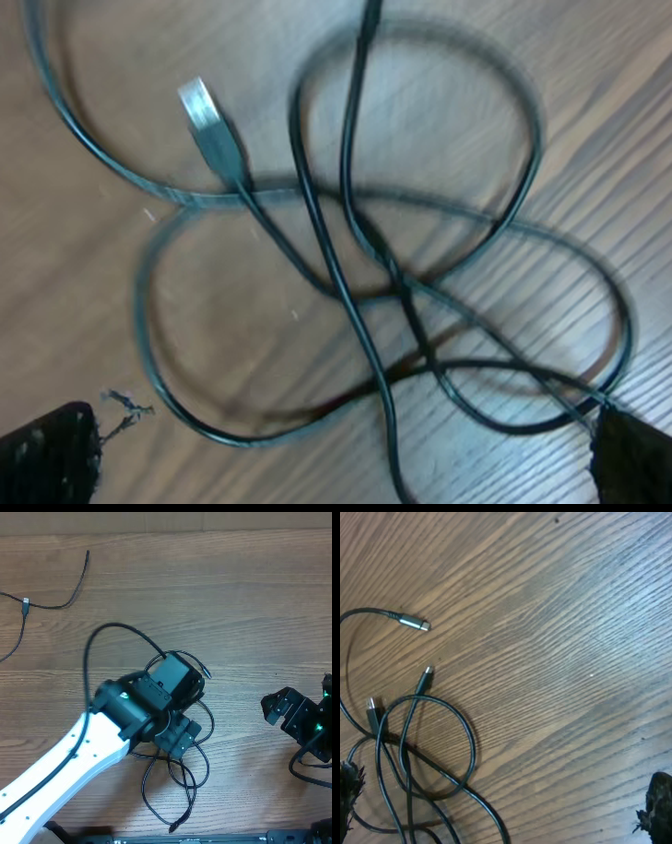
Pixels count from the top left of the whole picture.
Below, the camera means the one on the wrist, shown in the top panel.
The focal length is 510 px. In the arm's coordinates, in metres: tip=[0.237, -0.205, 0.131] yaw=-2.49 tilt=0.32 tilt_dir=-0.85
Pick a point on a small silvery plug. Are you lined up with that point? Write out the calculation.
Small silvery plug: at (210, 124)
Spot straight below the gripper: (358, 286)
Gap right in the image ≈ -0.066 m
Gap up in the image ≈ 0.072 m
Image right, in the arm's axes = (cos(yaw), sin(yaw)) = (cos(-2.49), sin(-2.49)) = (-0.795, -0.606)
Image up, in the arm's axes = (-sin(yaw), cos(yaw)) = (0.606, -0.795)
Move = gap right · image right + gap up · image up = -0.066 · (-0.795, -0.606) + 0.072 · (0.606, -0.795) = (0.096, -0.017) m
New position = tip + move = (0.237, -0.205) + (0.096, -0.017) = (0.333, -0.222) m
Length of the move = √(0.096² + (-0.017)²) = 0.097 m
Lined up (within 0.02 m)? 0.097 ≥ 0.02, so no
